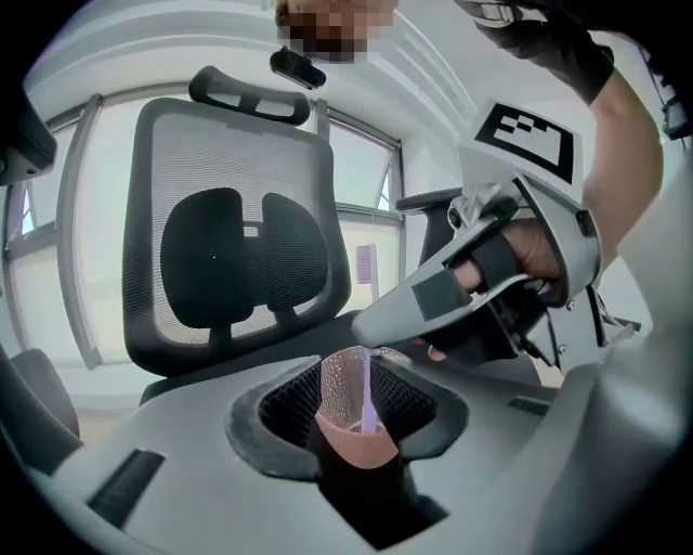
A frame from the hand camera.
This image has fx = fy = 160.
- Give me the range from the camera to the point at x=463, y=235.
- Around 79 mm.
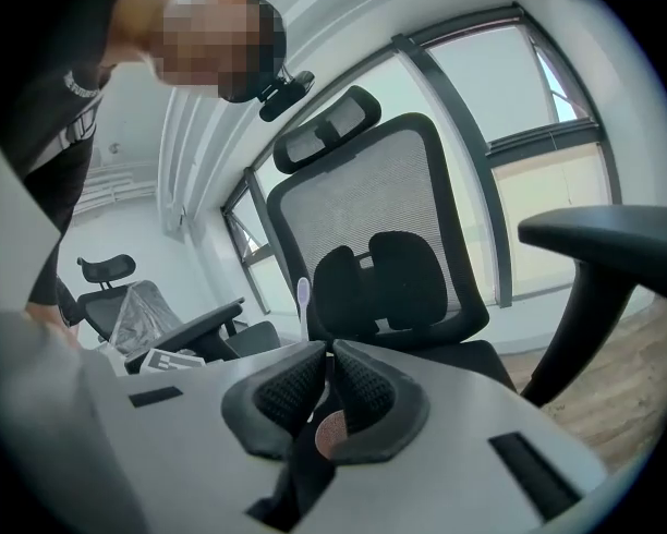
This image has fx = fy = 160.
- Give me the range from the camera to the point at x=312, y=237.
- Around 443 mm.
